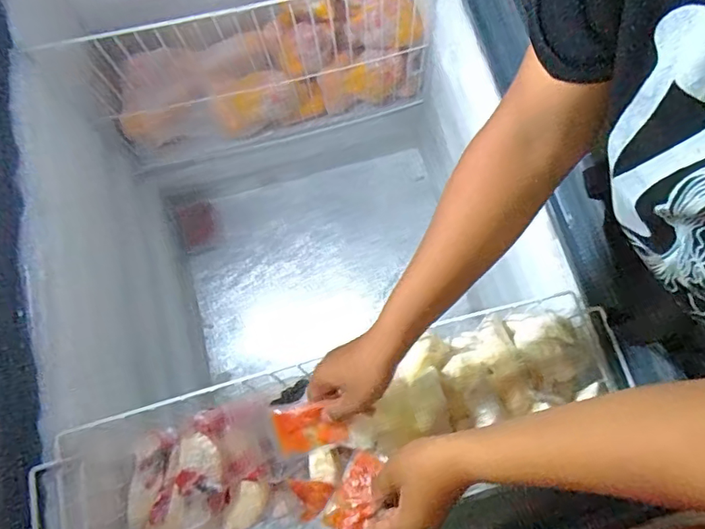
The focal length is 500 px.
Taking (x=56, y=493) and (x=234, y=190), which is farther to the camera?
(x=234, y=190)

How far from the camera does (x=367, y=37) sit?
3.377 ft

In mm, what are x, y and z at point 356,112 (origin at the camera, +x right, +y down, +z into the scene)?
(12, -379, 1219)

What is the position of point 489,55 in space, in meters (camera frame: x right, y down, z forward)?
(0.211, -0.324, 0.739)

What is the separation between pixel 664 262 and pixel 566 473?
0.188 m

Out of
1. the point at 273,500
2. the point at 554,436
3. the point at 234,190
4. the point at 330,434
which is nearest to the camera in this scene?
the point at 554,436

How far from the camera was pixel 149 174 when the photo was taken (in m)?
1.235

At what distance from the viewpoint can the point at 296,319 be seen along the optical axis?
1.385 meters

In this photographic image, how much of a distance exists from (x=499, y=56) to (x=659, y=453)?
596 millimetres

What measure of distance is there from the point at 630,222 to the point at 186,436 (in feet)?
2.069

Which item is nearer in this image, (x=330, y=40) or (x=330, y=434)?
(x=330, y=434)

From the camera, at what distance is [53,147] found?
107.0 cm

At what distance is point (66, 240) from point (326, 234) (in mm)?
634

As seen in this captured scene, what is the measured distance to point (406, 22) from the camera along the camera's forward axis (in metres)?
1.011

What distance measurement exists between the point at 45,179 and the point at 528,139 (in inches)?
42.35

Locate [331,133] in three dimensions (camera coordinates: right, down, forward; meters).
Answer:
(-0.052, -0.333, 1.247)

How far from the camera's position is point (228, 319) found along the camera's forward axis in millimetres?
1390

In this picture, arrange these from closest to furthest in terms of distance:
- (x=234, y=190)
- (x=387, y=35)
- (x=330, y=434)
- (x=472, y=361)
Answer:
(x=330, y=434)
(x=472, y=361)
(x=387, y=35)
(x=234, y=190)

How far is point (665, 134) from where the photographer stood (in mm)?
291

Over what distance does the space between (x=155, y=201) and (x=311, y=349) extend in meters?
0.557

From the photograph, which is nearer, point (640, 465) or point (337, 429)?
point (640, 465)

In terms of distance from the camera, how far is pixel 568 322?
2.129ft

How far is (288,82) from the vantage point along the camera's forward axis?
103.5 cm
